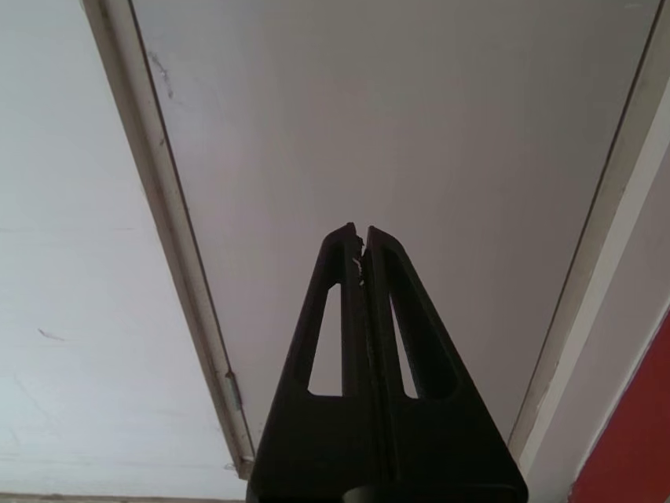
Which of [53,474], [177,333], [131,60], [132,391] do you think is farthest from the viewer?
[53,474]

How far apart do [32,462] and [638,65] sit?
1228mm

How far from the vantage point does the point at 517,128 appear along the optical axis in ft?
1.843

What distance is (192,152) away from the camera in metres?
0.587

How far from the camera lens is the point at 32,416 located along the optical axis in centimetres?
90.2

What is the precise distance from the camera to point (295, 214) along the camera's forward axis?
64.0 cm

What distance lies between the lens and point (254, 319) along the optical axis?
76.6cm

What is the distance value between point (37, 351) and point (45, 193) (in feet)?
1.063

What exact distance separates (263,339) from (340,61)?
446mm

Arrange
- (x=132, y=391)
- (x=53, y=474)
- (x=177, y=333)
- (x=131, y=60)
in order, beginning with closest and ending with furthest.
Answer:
(x=131, y=60), (x=177, y=333), (x=132, y=391), (x=53, y=474)

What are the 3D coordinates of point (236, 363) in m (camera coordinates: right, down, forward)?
(-0.164, 0.185, 0.835)

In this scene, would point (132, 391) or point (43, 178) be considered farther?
point (132, 391)

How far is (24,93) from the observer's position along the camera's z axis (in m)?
0.511

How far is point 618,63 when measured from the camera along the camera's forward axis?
1.697 feet

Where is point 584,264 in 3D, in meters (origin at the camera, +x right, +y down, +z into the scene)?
(0.328, 0.017, 0.681)

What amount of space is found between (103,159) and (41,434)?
66.8cm

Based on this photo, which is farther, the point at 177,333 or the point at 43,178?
the point at 177,333

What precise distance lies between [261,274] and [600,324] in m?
0.468

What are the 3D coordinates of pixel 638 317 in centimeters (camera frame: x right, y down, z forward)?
(40.4, 8.7, 68.8)

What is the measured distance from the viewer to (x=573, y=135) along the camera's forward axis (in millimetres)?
566

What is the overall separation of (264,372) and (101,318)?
0.896 feet

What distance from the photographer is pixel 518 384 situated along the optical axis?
0.849 meters

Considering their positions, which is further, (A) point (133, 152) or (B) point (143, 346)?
(B) point (143, 346)
